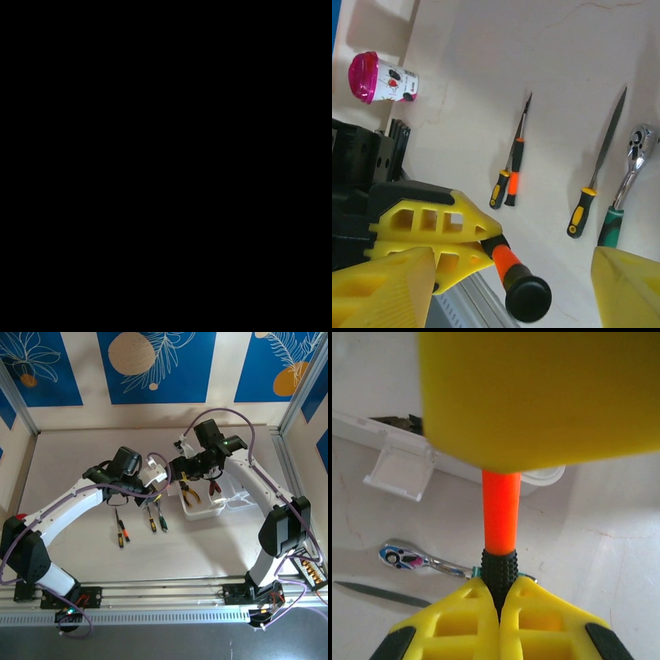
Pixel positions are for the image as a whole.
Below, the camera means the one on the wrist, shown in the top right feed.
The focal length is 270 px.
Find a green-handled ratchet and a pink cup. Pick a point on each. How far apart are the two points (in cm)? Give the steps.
Green-handled ratchet: pixel (626, 179), depth ≈ 26.8 cm
Pink cup: pixel (381, 77), depth ≈ 50.3 cm
Gap in the image plane ≈ 40.1 cm
Depth gap = 50.3 - 26.8 = 23.5 cm
Straight-line distance = √(gap in the image plane² + depth gap²) = √(40.1² + 23.5²) = 46.5 cm
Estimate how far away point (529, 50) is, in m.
0.37
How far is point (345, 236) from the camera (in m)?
0.12
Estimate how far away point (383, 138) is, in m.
0.16
